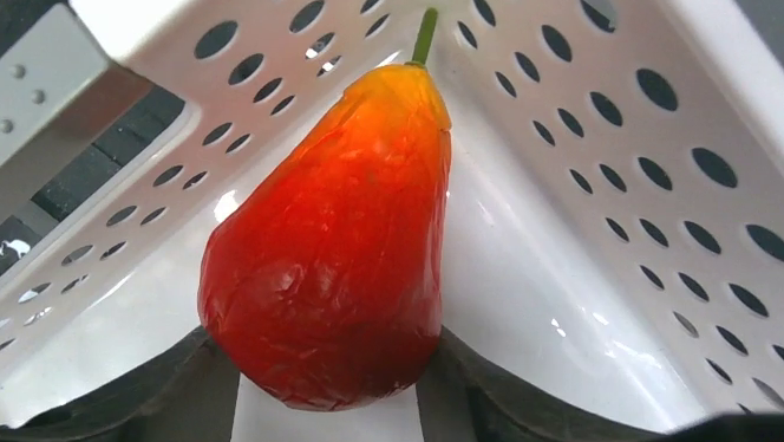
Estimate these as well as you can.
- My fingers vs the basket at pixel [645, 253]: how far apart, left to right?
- 3.0 inches to the right
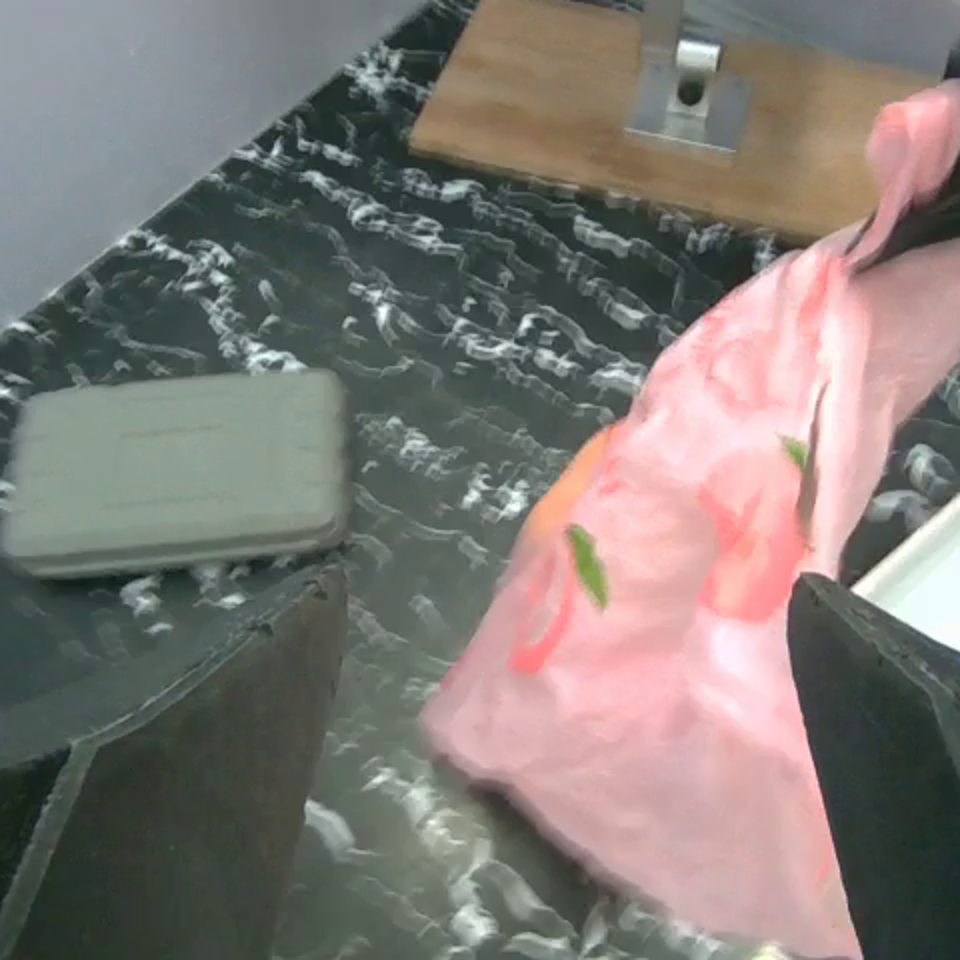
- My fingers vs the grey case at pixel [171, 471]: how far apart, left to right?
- 9.7 inches to the left
